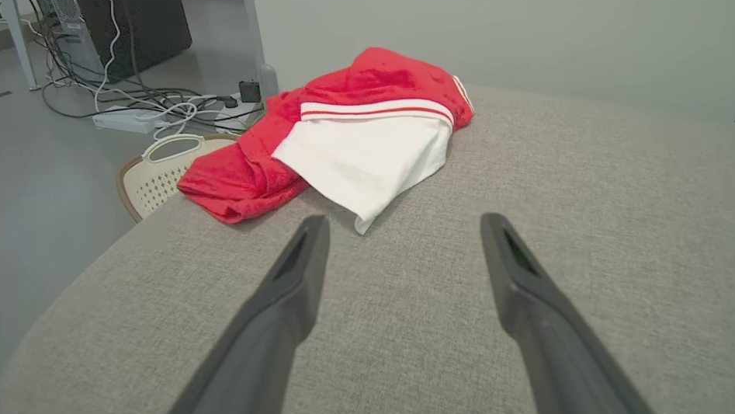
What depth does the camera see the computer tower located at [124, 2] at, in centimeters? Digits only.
142.7
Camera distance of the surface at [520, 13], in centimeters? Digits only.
63.5
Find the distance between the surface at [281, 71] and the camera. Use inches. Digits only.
35.7
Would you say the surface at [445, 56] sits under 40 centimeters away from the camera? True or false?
False.
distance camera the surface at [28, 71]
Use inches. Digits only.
57.5
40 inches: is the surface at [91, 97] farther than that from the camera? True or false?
True.
